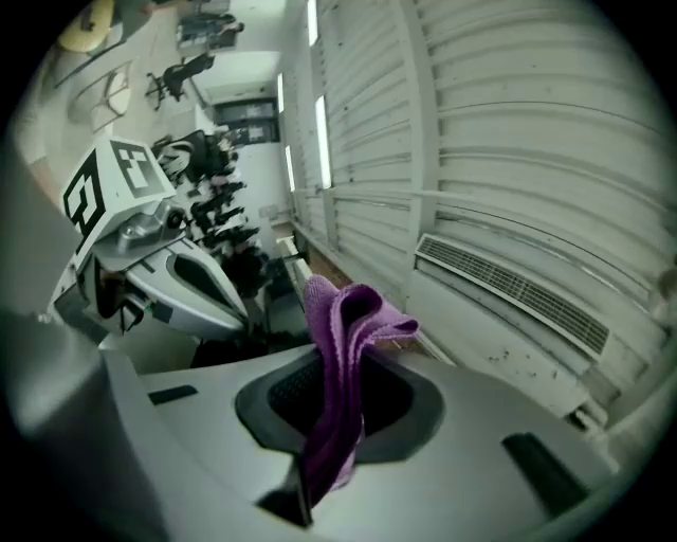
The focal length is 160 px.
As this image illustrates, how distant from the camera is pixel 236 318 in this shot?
112 millimetres

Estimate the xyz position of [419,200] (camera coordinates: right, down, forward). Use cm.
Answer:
(54.7, -47.6, 102.9)

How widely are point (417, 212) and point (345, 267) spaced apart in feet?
4.52

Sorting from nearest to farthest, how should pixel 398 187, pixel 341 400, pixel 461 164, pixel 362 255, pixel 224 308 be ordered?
pixel 341 400, pixel 224 308, pixel 461 164, pixel 398 187, pixel 362 255

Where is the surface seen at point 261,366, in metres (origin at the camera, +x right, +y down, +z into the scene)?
(-0.038, 0.047, 0.062)

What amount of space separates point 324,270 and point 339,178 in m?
1.51

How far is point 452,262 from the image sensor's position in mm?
870

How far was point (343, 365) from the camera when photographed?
0.259 ft

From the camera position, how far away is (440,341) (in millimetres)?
1001

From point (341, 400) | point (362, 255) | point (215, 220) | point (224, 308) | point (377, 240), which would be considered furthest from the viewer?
point (215, 220)

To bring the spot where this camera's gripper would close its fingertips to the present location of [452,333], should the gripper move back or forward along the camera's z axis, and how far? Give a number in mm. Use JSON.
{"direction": "forward", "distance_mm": 795}

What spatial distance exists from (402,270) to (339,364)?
1.75 m

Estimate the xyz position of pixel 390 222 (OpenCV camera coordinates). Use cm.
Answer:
(52.4, -48.4, 167.0)

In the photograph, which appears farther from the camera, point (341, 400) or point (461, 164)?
point (461, 164)

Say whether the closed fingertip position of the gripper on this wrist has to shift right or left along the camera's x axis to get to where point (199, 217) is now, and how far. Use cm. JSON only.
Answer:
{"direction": "left", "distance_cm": 255.8}

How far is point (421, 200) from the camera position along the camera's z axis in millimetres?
1017

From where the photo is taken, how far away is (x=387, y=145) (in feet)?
4.36

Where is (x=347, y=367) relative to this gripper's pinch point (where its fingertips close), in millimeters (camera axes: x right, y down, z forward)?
(9, 2, -28)

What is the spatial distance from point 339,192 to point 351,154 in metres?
0.70

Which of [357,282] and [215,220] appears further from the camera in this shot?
[215,220]

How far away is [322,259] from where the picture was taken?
2.76m

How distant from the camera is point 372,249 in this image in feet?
6.99

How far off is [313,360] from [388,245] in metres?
1.84

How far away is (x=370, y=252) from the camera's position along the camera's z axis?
219.6 centimetres

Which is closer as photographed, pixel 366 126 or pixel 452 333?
pixel 452 333

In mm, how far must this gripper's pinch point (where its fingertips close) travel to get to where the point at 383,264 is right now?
1971

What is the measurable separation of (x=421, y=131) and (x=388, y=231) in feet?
3.49
